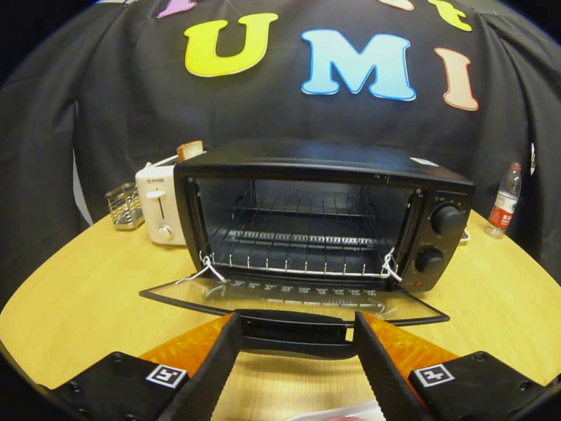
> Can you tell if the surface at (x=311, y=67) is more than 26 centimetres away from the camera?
Yes.
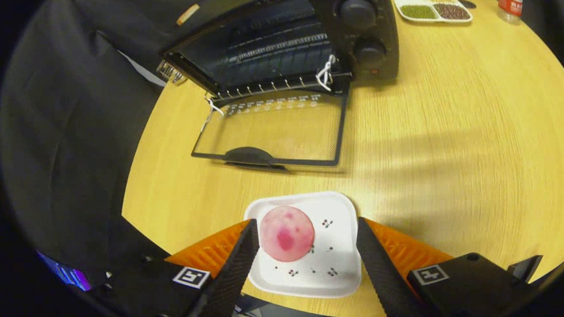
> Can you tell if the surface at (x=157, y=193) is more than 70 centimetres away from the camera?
No.
